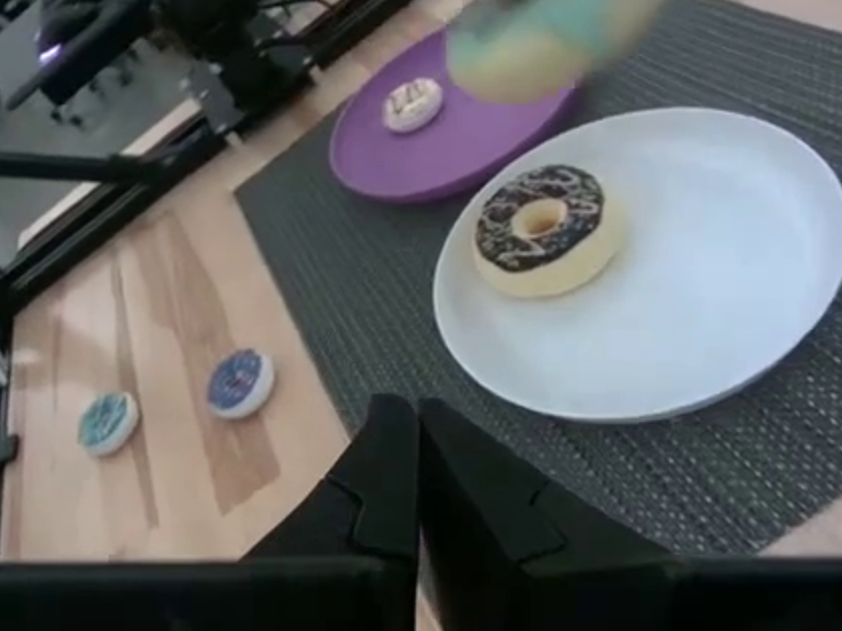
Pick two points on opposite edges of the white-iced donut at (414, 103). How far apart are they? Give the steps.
Physical size ≈ 4.9 cm
Opposite edges: (384, 119), (441, 91)
Size in pixels = sqrt((441 - 384)^2 + (119 - 91)^2) = 64 px
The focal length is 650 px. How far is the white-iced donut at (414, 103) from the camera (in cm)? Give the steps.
Depth = focal length * physical size / size in pixels = 650 * 4.9 / 64 = 49.8 cm
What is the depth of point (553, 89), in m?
0.215
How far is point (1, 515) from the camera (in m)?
0.500
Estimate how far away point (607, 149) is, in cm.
38.2
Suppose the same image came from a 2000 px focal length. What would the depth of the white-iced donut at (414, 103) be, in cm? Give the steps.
Depth = focal length * physical size / size in pixels = 2000 * 4.9 / 64 = 153.1 cm
